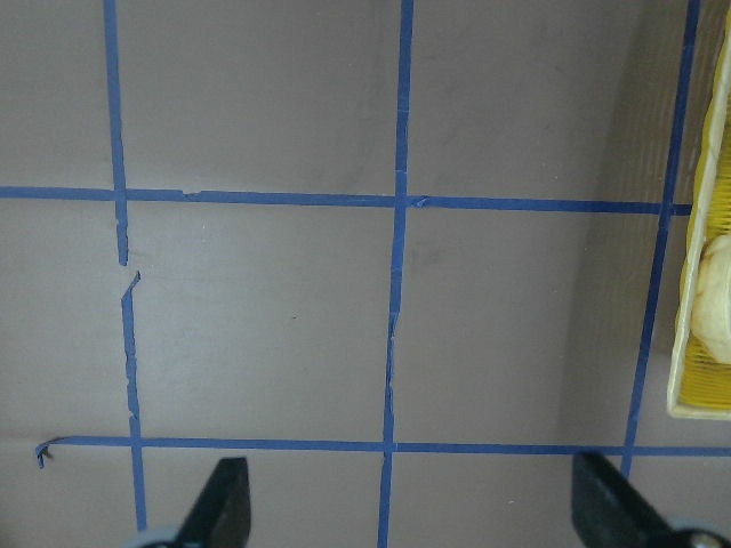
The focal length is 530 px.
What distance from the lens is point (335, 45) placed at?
1.431 feet

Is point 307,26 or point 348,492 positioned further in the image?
point 348,492

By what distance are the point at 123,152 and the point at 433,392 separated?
0.35 meters

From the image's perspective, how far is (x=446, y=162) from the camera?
18.01 inches

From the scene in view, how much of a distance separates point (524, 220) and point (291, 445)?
30.3 centimetres

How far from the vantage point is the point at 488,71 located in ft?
1.45

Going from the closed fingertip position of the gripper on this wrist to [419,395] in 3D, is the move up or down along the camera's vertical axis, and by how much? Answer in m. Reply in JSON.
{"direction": "down", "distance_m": 0.056}

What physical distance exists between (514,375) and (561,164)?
196 mm

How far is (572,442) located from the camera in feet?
1.69

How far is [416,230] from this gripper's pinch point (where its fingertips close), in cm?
32.6

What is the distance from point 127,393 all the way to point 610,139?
492 millimetres

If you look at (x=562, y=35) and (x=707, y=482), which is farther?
(x=707, y=482)

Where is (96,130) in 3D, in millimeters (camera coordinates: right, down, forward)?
(-229, -123, 448)

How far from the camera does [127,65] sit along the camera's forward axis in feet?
1.43

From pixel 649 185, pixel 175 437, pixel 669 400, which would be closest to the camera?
pixel 669 400

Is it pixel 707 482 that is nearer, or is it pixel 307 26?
pixel 307 26

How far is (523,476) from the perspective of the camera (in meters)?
0.52

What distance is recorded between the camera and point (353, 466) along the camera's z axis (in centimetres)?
51.7

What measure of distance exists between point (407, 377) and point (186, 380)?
0.677 feet

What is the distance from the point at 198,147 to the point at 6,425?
0.33 meters

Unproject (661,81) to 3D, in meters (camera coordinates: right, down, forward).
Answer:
(0.249, -0.164, 0.446)

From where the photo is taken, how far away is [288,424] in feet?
1.66

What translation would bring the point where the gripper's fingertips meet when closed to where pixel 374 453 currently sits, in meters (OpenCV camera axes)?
(-0.005, 0.115, 0.354)

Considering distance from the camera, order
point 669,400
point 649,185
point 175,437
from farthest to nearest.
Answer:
1. point 175,437
2. point 649,185
3. point 669,400

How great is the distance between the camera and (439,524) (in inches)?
20.96

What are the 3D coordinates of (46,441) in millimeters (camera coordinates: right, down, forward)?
(-308, 159, 507)

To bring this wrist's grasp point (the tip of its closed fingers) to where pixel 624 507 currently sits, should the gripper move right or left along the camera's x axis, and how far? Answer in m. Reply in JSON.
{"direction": "right", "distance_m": 0.044}
